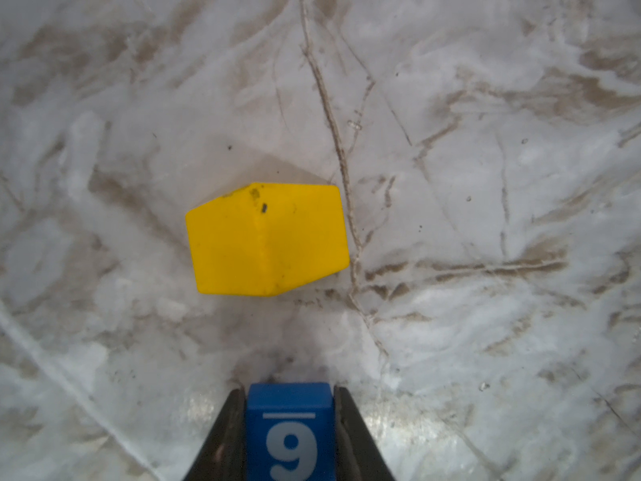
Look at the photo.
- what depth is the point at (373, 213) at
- 106 millimeters
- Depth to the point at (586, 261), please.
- 117 millimeters
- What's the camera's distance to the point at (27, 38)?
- 90 millimeters
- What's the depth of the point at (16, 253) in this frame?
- 89 millimeters
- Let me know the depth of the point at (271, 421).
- 81 millimeters
